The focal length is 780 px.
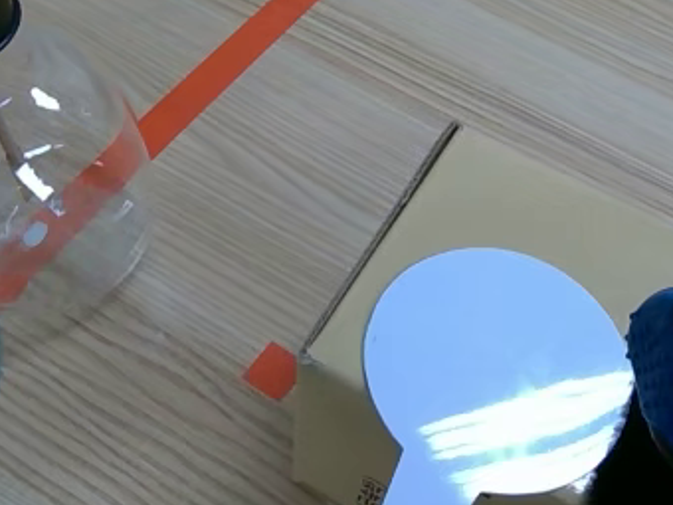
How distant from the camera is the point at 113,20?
0.406m

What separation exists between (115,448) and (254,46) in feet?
0.701

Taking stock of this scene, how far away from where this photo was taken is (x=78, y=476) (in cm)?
28.2

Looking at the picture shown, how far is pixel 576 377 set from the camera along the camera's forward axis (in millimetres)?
197

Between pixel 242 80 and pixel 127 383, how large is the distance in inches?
6.48

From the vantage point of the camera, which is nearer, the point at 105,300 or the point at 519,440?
the point at 519,440

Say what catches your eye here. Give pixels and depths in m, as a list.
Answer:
- brown cardboard box (575, 206): 0.226 m
- flat round white disc (493, 363): 0.198 m

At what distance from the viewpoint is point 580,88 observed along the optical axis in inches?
15.73

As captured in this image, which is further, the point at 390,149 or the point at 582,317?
the point at 390,149

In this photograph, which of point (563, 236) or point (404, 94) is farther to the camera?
point (404, 94)

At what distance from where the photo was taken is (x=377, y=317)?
203 mm

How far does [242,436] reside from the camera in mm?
293

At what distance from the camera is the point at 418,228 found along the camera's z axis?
0.219m

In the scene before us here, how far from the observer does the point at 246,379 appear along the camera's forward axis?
306mm

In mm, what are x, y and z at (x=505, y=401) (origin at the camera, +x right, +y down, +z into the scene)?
(43, 38, 192)

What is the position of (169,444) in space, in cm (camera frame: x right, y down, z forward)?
(-6.2, 7.2, 29.0)

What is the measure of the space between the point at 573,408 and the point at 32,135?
0.597 feet

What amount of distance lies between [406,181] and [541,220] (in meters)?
0.144
